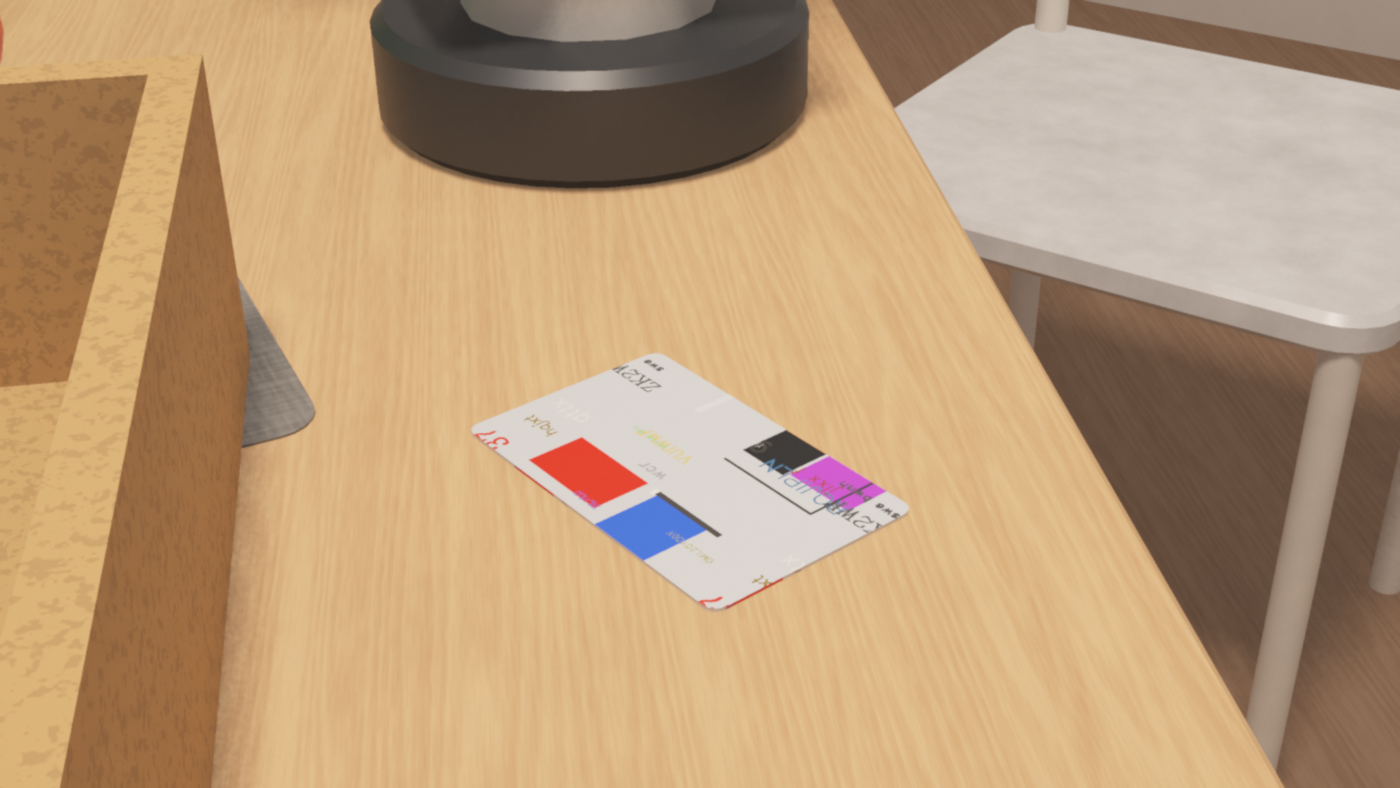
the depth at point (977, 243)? ~49.0 inches.
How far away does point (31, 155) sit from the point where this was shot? ~14.9 inches.
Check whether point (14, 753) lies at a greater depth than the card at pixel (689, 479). No.
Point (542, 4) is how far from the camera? ~19.9 inches.
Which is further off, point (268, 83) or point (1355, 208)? Point (1355, 208).
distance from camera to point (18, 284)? ~15.5 inches.
